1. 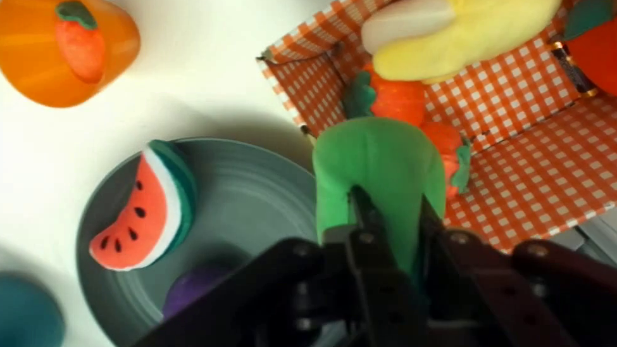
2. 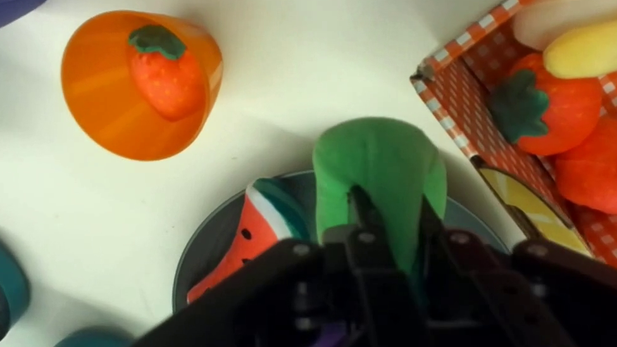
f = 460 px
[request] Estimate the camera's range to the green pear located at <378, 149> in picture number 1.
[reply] 15.1 cm.
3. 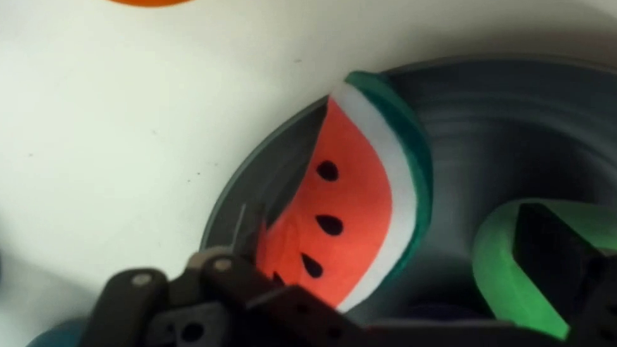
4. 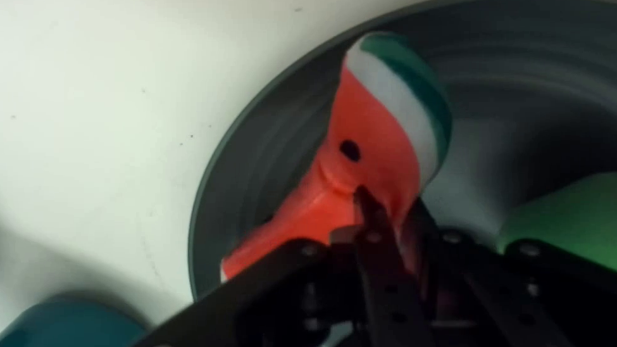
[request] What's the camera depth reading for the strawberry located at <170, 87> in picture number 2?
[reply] 25.7 cm.
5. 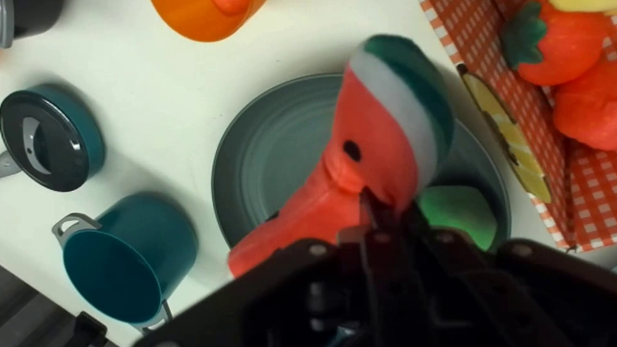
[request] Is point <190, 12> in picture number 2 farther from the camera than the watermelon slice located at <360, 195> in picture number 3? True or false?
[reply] True.
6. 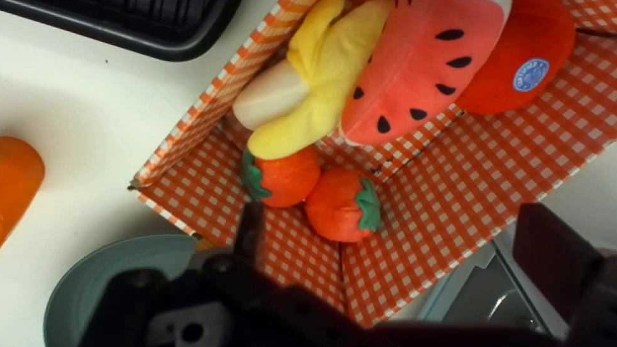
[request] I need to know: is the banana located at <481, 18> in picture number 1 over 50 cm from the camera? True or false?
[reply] False.
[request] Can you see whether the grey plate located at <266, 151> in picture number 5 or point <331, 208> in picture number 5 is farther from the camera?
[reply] The grey plate located at <266, 151> in picture number 5.
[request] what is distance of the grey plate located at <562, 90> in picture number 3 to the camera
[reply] 16.5 cm.
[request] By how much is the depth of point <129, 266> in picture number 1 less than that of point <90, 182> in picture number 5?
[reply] 14.0 cm.
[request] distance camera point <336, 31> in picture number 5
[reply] 34.9 cm.
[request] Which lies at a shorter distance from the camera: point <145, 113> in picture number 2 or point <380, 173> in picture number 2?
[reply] Point <380, 173> in picture number 2.
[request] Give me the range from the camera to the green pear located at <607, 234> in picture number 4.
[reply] 13.7 cm.
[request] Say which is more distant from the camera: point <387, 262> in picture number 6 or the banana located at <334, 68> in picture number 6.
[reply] Point <387, 262> in picture number 6.
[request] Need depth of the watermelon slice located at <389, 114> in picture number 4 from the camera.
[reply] 13.4 cm.
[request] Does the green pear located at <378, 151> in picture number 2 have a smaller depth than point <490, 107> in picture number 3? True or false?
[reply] True.
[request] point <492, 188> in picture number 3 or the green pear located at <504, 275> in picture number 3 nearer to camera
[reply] The green pear located at <504, 275> in picture number 3.
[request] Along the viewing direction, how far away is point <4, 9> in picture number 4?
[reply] 20.2 cm.
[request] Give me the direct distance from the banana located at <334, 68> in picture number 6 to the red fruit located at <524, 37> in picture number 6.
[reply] 10.1 cm.
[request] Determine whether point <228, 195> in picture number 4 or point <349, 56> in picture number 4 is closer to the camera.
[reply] Point <349, 56> in picture number 4.
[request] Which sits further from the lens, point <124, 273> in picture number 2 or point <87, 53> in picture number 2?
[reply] Point <124, 273> in picture number 2.
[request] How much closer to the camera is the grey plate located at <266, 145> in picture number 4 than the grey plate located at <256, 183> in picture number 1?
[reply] 18.9 cm.
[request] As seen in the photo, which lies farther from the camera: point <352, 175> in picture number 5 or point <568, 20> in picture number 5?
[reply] Point <568, 20> in picture number 5.
